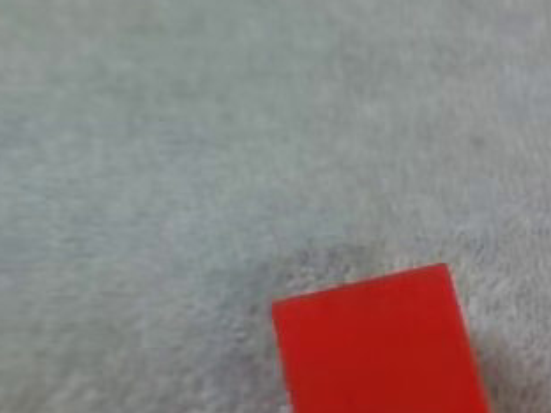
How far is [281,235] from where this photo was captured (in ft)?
0.794

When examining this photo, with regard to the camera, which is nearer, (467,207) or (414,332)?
(414,332)

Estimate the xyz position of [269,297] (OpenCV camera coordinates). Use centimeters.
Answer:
(-0.1, 2.0, 23.7)

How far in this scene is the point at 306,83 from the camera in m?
0.255

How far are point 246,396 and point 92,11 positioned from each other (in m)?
0.101

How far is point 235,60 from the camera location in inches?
10.14

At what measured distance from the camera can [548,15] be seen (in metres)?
0.259

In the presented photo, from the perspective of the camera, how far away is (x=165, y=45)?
260 millimetres

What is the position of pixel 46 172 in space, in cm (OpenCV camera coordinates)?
(-5.2, -0.8, 24.9)

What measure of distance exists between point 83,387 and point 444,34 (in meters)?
0.117

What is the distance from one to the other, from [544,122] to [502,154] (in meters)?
0.013

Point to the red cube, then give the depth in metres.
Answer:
(382, 380), 0.191 metres

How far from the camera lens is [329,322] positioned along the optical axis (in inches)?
7.69

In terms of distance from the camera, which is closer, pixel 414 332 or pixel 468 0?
pixel 414 332

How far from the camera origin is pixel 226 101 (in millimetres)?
254

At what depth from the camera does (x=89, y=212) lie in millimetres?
245

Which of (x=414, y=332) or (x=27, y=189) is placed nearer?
(x=414, y=332)

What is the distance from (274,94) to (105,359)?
7.3cm
